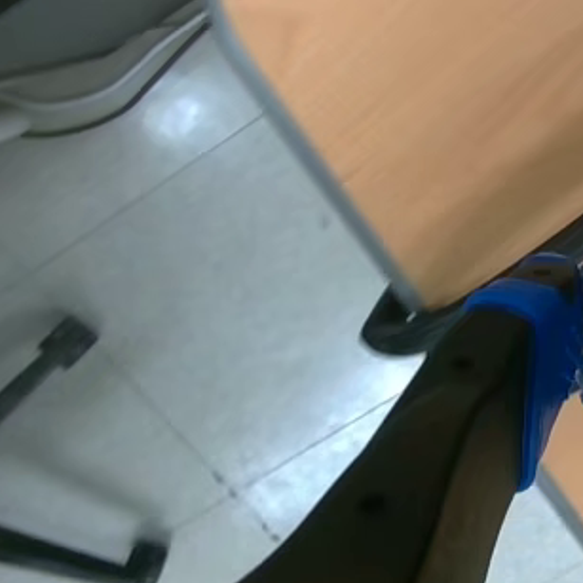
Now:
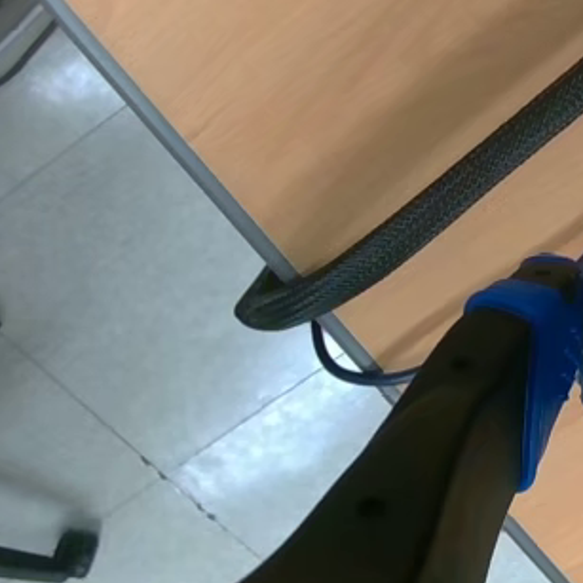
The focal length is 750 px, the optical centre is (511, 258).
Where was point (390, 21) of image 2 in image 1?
[528, 83]
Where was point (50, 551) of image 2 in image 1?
[123, 559]
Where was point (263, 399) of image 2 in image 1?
[333, 425]
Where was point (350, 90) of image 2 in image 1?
[487, 143]
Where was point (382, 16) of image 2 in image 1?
[522, 78]
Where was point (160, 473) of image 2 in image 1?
[230, 491]
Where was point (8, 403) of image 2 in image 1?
[97, 413]
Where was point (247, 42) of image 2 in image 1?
[401, 98]
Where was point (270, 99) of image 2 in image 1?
[416, 149]
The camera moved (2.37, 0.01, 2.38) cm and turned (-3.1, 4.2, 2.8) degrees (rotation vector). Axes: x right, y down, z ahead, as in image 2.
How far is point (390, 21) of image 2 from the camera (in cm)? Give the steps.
Same point in image 1: (528, 83)
Lens distortion: small
Corrected for the turn = (528, 83) rotated by (3.1, -4.2, -2.8) degrees = (463, 40)
Parallax in x = 463 - 390 = 73 px
Pixels from centre = 463 - 511 = -48 px
Depth = (focal length × move right - pixels from centre × move ahead) / parallax = (750 × 2.37 - (-48) × 2.38) / 73 = (1777.5 - (-114.24)) / 73 = 1891.74 / 73 = 25.9 cm
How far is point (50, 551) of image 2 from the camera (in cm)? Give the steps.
Same point in image 1: (123, 559)
Lens distortion: too large to triangulate
Estimated depth ≈ 113.3 cm
